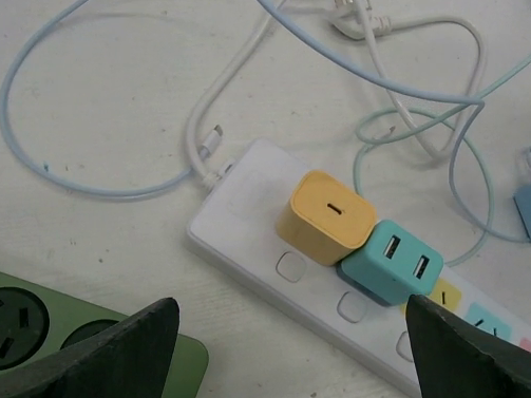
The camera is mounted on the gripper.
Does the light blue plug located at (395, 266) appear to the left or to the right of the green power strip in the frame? Right.
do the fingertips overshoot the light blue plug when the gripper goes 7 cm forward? Yes.
